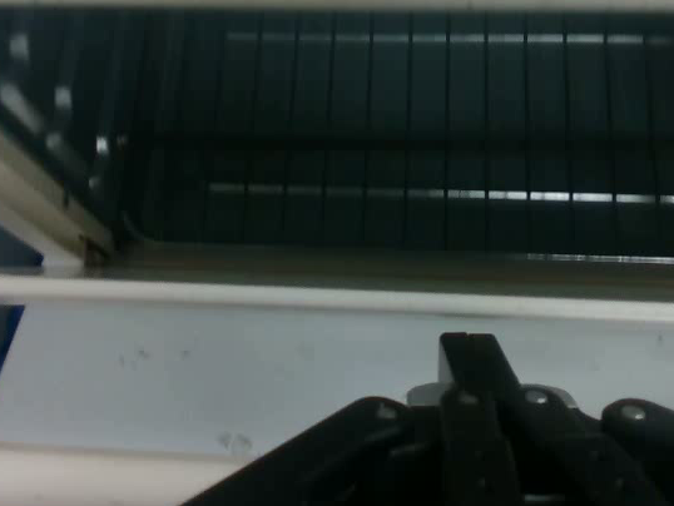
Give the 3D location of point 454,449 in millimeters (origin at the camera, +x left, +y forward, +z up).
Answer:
(-18, 115, -30)

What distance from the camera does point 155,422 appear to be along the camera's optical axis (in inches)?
17.52

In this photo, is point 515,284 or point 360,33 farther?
point 360,33

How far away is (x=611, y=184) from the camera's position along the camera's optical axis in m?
0.442

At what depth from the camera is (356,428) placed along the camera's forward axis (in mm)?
128

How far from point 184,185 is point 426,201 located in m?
0.146

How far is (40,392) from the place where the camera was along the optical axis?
0.457 meters

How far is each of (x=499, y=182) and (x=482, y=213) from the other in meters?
0.022

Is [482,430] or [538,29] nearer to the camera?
[482,430]

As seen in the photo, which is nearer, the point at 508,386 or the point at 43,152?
the point at 508,386

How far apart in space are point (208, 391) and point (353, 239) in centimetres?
12.3

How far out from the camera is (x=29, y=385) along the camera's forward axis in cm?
45.9

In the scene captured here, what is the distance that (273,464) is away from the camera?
117 mm

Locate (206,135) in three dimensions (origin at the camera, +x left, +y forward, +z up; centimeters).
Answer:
(8.1, 47.0, 7.3)

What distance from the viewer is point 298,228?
45.3 cm

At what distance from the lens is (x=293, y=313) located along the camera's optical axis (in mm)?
457

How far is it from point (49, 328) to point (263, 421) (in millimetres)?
146
